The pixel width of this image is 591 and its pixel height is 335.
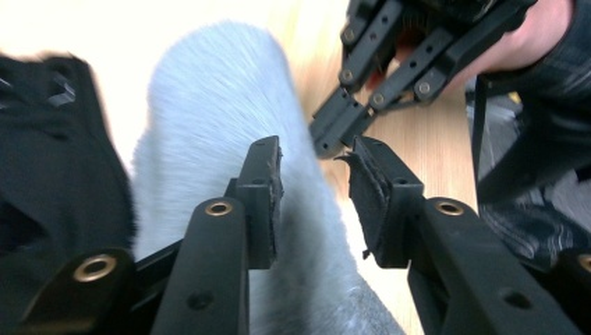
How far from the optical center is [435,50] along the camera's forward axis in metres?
0.143

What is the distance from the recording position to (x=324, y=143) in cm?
16.8

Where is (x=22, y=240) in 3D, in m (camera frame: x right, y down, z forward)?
(-0.132, 0.035, 0.145)

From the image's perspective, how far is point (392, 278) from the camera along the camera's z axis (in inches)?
7.61

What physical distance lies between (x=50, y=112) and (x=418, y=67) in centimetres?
21.1

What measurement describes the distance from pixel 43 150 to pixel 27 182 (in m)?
0.021

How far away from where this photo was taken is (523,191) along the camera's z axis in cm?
32.7

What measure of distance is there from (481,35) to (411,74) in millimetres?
32

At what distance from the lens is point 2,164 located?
158mm

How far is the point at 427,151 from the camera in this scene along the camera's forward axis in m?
0.248

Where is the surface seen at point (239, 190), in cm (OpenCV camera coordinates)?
(-1.5, 0.6, 7.8)

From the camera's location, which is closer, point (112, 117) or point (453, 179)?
point (112, 117)

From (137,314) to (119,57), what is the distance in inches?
8.90

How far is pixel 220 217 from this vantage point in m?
0.071

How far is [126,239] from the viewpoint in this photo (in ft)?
0.513

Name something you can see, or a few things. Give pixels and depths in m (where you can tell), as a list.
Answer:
- wooden table (420, 140): 0.252 m
- grey fleecy glove (225, 98)

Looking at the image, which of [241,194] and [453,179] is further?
[453,179]

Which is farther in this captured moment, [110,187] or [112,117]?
[112,117]
